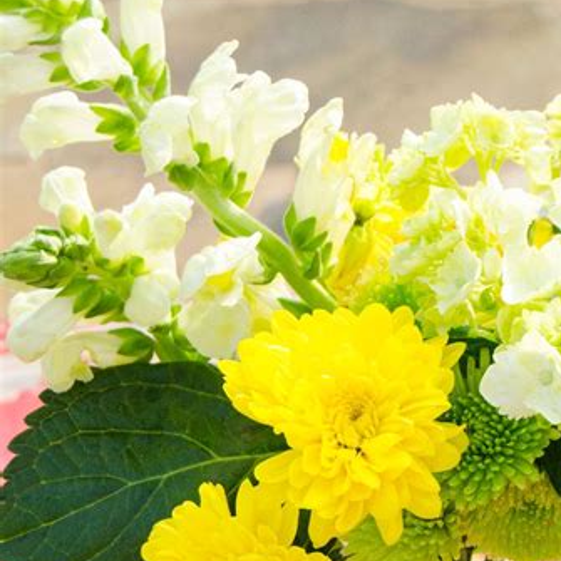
Measure the width of the yellow dahlia-like flower seen at column 350, row 414 from the image.
The breadth of the yellow dahlia-like flower seen at column 350, row 414 is about 0.065 m.
distance from camera to the yellow dahlia-like flower seen at column 350, row 414?
In camera coordinates, the yellow dahlia-like flower seen at column 350, row 414 has a depth of 0.586 m.
